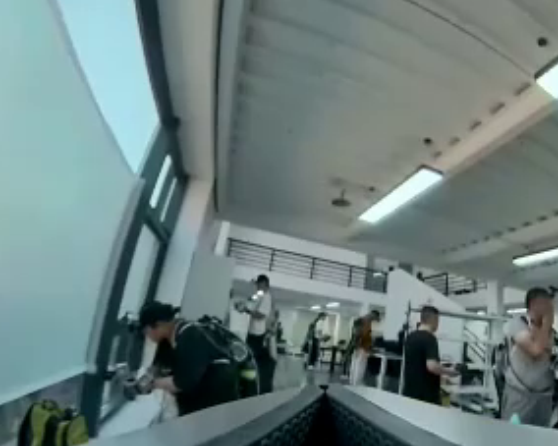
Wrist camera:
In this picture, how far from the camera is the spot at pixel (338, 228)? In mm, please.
4293mm
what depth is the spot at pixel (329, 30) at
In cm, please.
158.1cm
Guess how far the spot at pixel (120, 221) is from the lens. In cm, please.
182.9cm
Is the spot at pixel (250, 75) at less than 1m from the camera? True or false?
false
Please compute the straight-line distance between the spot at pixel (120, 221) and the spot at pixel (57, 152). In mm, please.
853mm
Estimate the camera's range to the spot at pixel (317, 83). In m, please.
1.996m
